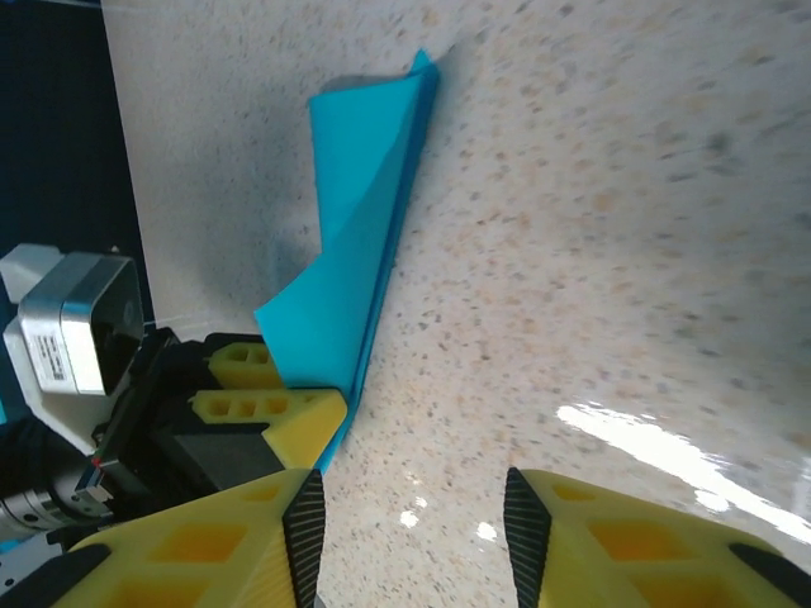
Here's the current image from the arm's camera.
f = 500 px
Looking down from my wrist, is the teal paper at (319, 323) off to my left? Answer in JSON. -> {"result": true}
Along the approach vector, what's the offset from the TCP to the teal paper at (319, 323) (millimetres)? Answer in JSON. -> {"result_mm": 100}
